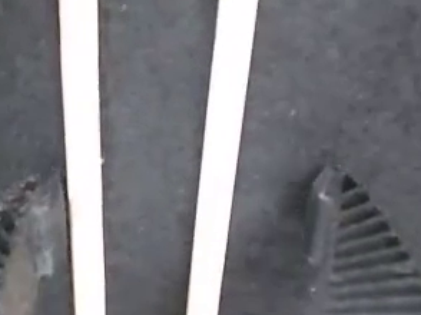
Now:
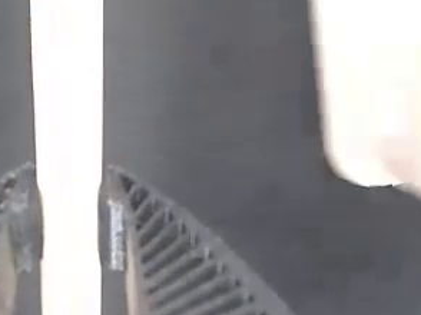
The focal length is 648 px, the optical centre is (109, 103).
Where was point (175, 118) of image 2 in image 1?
out of view
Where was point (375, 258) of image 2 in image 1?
out of view
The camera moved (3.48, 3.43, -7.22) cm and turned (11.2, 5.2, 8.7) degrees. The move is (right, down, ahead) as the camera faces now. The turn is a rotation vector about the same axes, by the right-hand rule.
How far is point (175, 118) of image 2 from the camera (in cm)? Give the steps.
In image 1: out of view, so can't triangulate
Depth ≈ 19.5 cm
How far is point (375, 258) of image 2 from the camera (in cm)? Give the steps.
In image 1: out of view, so can't triangulate
Depth ≈ 21.5 cm
